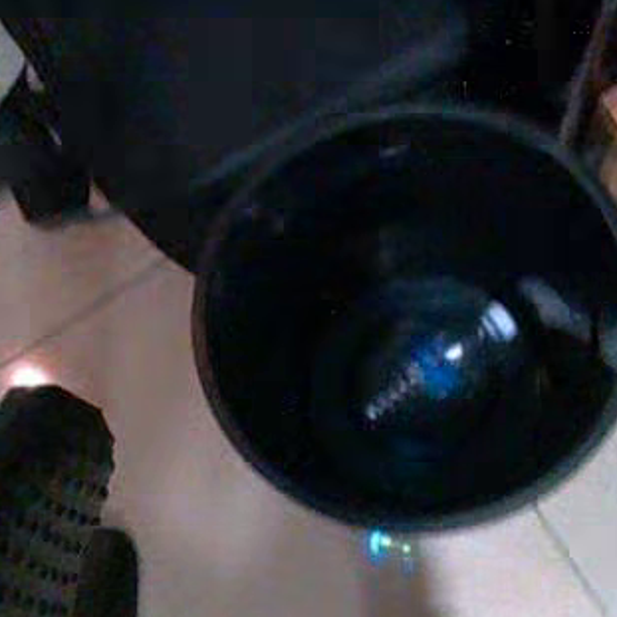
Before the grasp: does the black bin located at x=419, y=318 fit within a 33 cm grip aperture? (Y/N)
Y
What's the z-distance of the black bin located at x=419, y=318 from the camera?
636 mm
